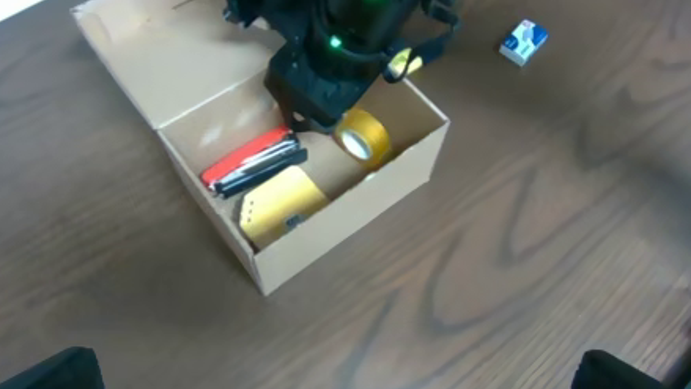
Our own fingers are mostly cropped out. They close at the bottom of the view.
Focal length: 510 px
<question>In this picture, how far from the camera is the unclosed cardboard box near (x=345, y=219)?
(a) 79.8 centimetres (b) 42.4 centimetres</question>
<answer>b</answer>
<question>Quick one: is the unclosed cardboard box near (x=345, y=219) leftward of the tool tip?
(a) Yes (b) No</question>
<answer>b</answer>
